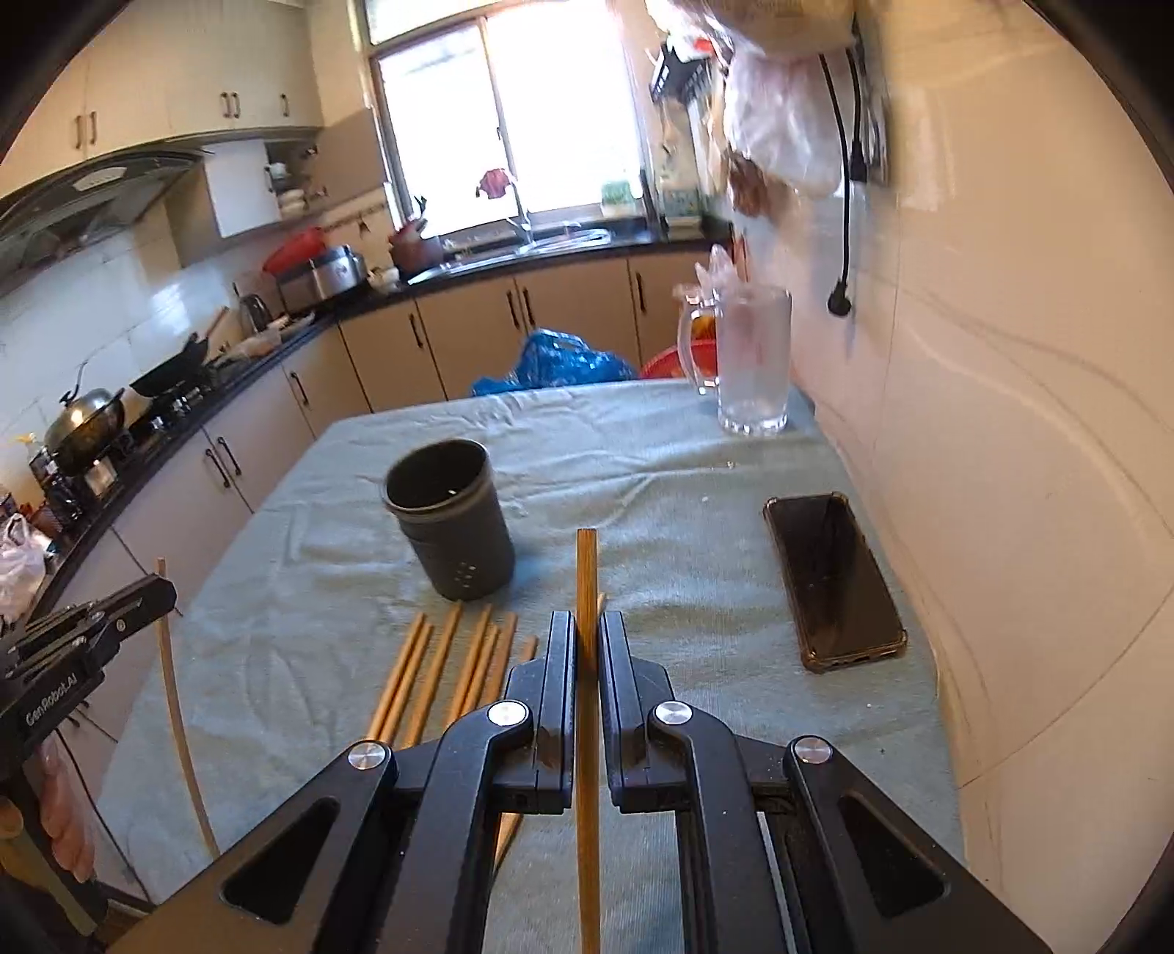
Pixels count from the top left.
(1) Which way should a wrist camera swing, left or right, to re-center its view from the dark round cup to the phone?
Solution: Right
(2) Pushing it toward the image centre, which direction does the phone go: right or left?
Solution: Left
